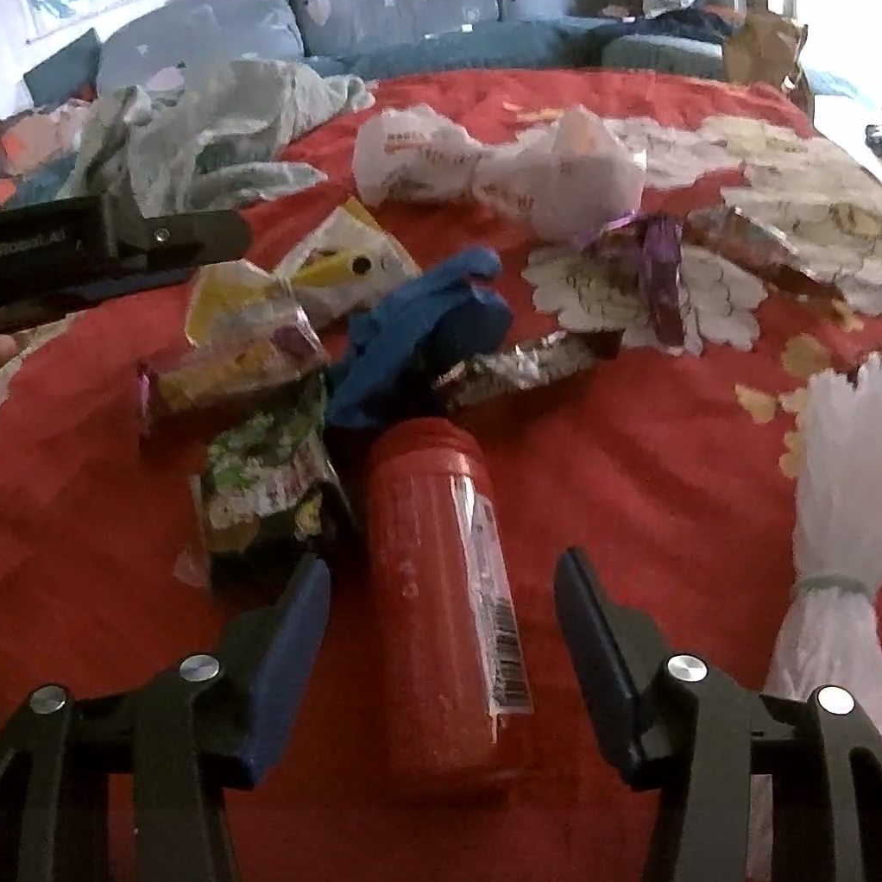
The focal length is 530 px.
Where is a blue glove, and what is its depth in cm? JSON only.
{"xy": [441, 313], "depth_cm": 15.6}
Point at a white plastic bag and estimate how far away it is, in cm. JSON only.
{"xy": [867, 434], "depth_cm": 10.6}
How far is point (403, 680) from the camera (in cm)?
10.7
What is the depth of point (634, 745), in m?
0.061
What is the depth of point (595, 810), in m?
0.096
